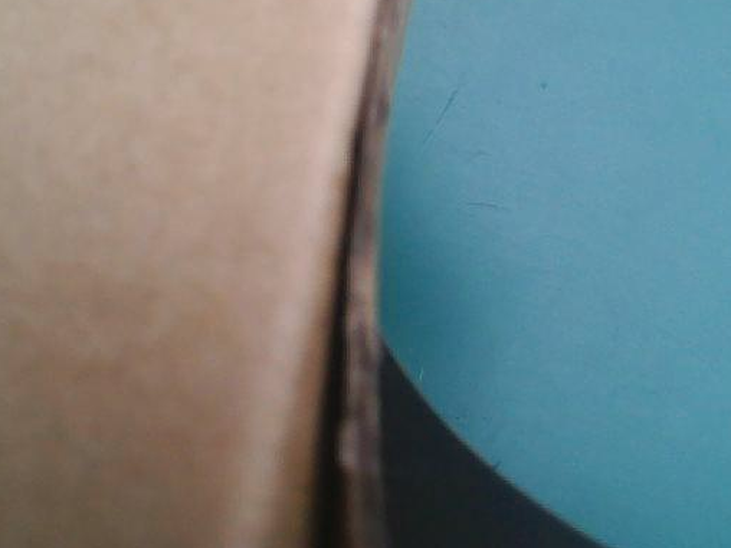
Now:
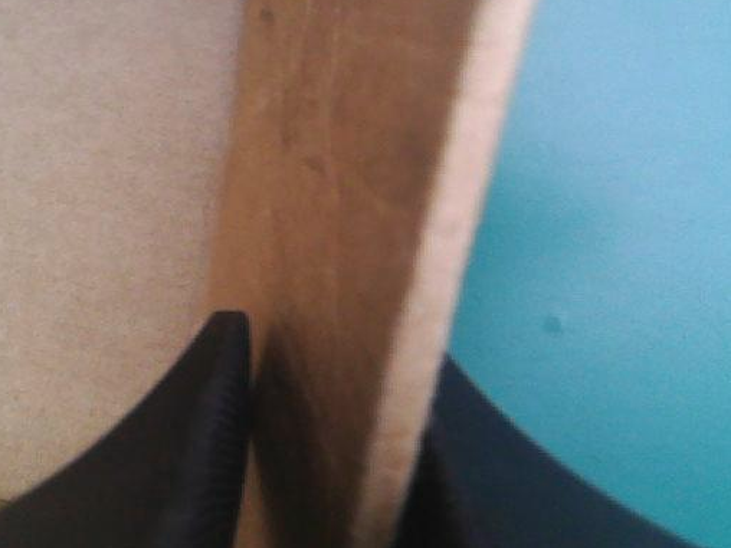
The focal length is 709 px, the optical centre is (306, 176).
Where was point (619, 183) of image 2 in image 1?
[590, 7]
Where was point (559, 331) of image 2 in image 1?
[550, 91]
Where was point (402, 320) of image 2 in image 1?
moved
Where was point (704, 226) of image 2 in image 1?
[635, 33]
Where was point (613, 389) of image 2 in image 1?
[580, 127]
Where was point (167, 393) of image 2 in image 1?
on the gripper
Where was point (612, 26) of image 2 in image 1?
out of view
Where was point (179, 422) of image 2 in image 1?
on the gripper
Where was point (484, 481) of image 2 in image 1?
on the gripper
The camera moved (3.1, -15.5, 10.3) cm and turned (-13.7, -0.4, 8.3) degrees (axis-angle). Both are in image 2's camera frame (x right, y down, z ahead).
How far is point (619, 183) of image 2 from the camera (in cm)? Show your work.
In image 1: (590, 7)
Lens distortion: small
Corrected for the turn = (590, 7) rotated by (13.7, 0.4, -8.3) degrees = (581, -233)
Shift in y = -233 − 183 = -416 px
Pixels from centre = -233 − 176 = -409 px
Depth = (focal length × move down − pixels from centre × move ahead) / shift = (709 × (-15.5) − (-409) × 10.3) / (-416) = (-10989.5 − (-4212.7)) / (-416) = -6776.8 / (-416) = 16.3 cm
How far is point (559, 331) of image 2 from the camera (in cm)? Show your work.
In image 1: (550, 91)
Lens distortion: small
Corrected for the turn = (550, 91) rotated by (13.7, 0.4, -8.3) degrees = (543, -128)
Shift in y = -128 − 331 = -459 px
Pixels from centre = -128 − 176 = -304 px
Depth = (focal length × move down − pixels from centre × move ahead) / shift = (709 × (-15.5) − (-304) × 10.3) / (-459) = (-10989.5 − (-3131.2)) / (-459) = -7858.3 / (-459) = 17.1 cm
